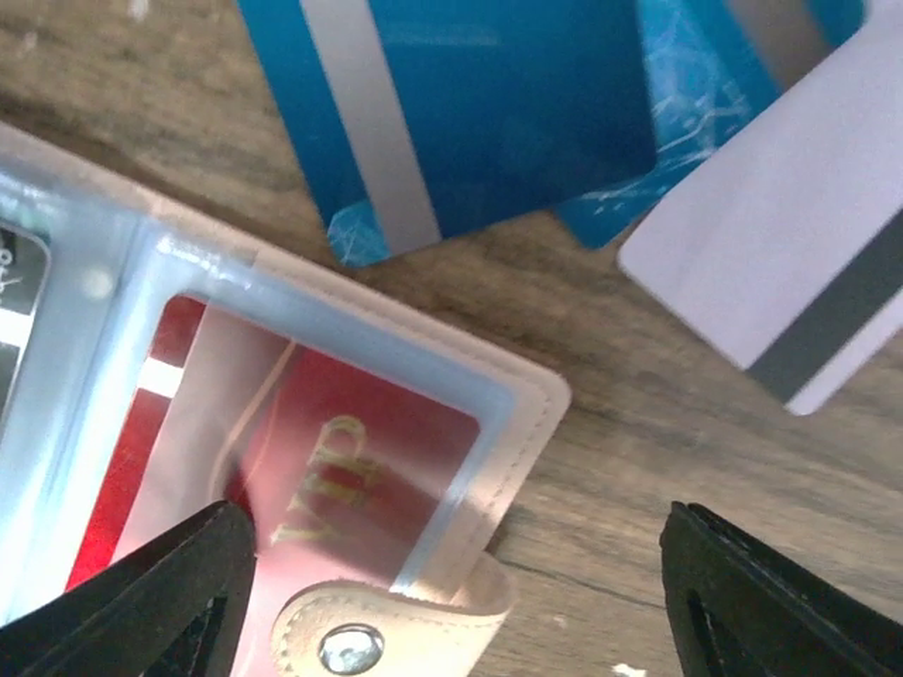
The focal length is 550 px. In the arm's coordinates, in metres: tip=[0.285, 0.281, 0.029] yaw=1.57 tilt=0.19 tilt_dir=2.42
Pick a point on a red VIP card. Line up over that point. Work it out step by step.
Red VIP card: at (340, 459)
Going straight down, the gripper lands at: (454, 518)
Error right in the image: about -0.019 m
Error up in the image: about 0.014 m
Image right, in the arm's axes = (cos(yaw), sin(yaw)) = (cos(1.57), sin(1.57)) = (0.001, 1.000)
Image up, in the arm's axes = (-sin(yaw), cos(yaw)) = (-1.000, 0.001)
Move = error right * image right + error up * image up = -0.019 * (0.001, 1.000) + 0.014 * (-1.000, 0.001) = (-0.014, -0.019) m
Goal = tip + move = (0.285, 0.281) + (-0.014, -0.019) = (0.271, 0.262) m
Distance to move = sqrt((-0.014)^2 + (-0.019)^2) = 0.024 m
Already lined up (within 0.02 m)? 0.024 >= 0.02, so no
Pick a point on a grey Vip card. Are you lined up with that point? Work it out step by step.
Grey Vip card: at (23, 253)
Going straight down, the gripper lands at: (454, 518)
Error right in the image: about -0.058 m
Error up in the image: about 0.051 m
Image right, in the arm's axes = (cos(yaw), sin(yaw)) = (cos(1.57), sin(1.57)) = (0.001, 1.000)
Image up, in the arm's axes = (-sin(yaw), cos(yaw)) = (-1.000, 0.001)
Move = error right * image right + error up * image up = -0.058 * (0.001, 1.000) + 0.051 * (-1.000, 0.001) = (-0.051, -0.058) m
Goal = tip + move = (0.285, 0.281) + (-0.051, -0.058) = (0.234, 0.223) m
Distance to move = sqrt((-0.051)^2 + (-0.058)^2) = 0.077 m
Lined up (within 0.02 m)? 0.077 >= 0.02, so no
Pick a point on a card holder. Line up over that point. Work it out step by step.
Card holder: at (95, 485)
Going straight down, the gripper lands at: (454, 518)
Error right in the image: about -0.059 m
Error up in the image: about 0.012 m
Image right, in the arm's axes = (cos(yaw), sin(yaw)) = (cos(1.57), sin(1.57)) = (0.001, 1.000)
Image up, in the arm's axes = (-sin(yaw), cos(yaw)) = (-1.000, 0.001)
Move = error right * image right + error up * image up = -0.059 * (0.001, 1.000) + 0.012 * (-1.000, 0.001) = (-0.012, -0.059) m
Goal = tip + move = (0.285, 0.281) + (-0.012, -0.059) = (0.273, 0.222) m
Distance to move = sqrt((-0.012)^2 + (-0.059)^2) = 0.060 m
Already lined up (within 0.02 m)? 0.060 >= 0.02, so no
